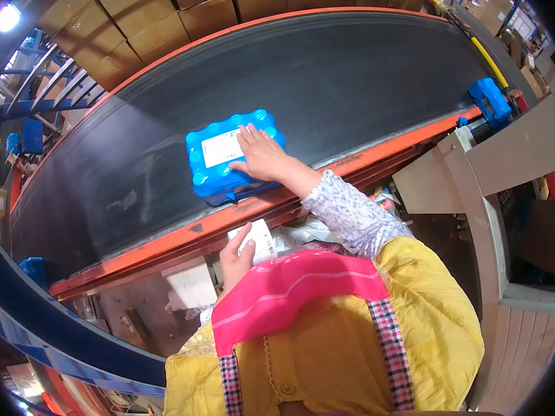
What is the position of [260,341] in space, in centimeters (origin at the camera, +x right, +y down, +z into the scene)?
(-1.8, 15.3, 20.9)

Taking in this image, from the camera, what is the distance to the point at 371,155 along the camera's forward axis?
24.40 inches

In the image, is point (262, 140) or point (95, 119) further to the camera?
point (95, 119)

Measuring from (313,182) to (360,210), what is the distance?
0.100m

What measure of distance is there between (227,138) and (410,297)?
48.1 centimetres

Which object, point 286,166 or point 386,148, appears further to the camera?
point 386,148

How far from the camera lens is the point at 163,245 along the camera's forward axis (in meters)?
0.601

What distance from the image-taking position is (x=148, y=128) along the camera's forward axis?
0.695 m

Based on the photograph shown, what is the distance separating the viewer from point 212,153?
0.479 meters

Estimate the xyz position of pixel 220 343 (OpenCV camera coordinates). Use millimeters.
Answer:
(-71, 175, 225)

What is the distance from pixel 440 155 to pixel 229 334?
3.561ft

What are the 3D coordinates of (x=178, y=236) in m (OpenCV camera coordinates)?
(-0.303, 0.090, 0.600)

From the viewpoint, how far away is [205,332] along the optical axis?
260 millimetres

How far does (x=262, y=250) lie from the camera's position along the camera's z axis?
0.425m

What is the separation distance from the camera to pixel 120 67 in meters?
0.667

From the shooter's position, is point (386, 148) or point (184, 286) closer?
point (386, 148)

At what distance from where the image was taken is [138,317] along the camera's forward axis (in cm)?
134.2

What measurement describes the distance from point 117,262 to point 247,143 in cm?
65.6

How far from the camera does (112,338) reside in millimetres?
414

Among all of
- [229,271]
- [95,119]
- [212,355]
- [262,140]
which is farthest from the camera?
[95,119]

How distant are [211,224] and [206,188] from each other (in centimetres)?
14.4

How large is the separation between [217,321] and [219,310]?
0.082ft

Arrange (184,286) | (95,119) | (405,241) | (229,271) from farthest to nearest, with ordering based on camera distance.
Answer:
(184,286)
(95,119)
(229,271)
(405,241)
